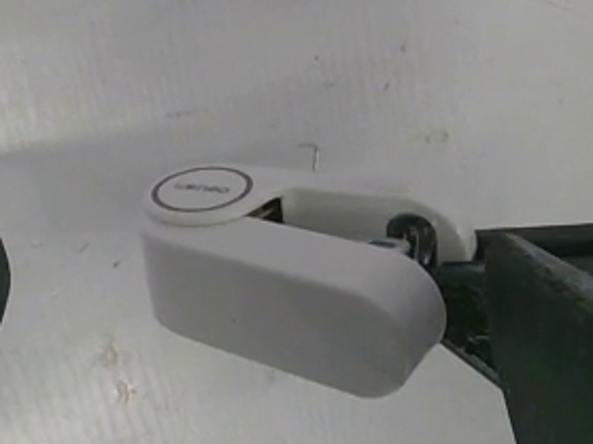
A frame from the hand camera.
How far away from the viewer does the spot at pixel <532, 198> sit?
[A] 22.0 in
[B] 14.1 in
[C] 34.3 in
[B]

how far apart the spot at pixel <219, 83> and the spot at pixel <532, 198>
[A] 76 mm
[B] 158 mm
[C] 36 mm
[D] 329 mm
[B]

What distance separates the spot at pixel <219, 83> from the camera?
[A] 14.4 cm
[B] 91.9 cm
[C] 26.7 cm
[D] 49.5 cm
[C]

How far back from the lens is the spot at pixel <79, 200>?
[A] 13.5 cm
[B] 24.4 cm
[B]

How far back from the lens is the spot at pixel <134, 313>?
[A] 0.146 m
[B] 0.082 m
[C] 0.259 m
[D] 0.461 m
[C]

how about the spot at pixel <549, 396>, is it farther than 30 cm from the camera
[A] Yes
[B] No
[B]

